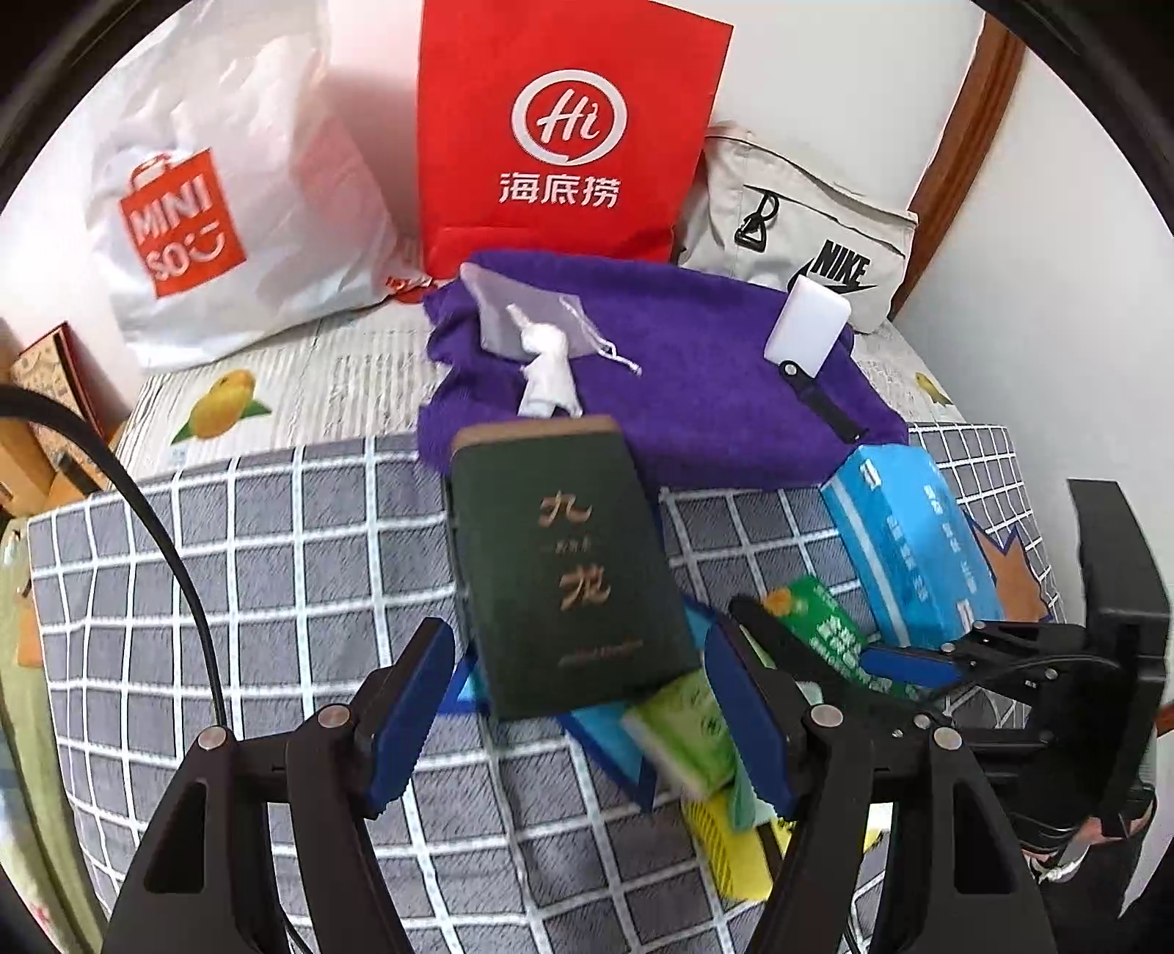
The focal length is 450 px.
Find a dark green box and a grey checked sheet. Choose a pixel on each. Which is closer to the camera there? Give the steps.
Dark green box: at (566, 558), depth ≈ 16.5 cm
Grey checked sheet: at (257, 588), depth ≈ 18.7 cm
Comparison: 16.5 < 18.7
Answer: dark green box
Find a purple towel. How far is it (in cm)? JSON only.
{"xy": [698, 382], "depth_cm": 31.8}
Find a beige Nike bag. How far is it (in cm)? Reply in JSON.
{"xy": [800, 228], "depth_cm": 33.8}
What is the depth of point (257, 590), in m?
0.186
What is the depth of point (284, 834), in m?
0.131
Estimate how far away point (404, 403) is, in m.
0.271
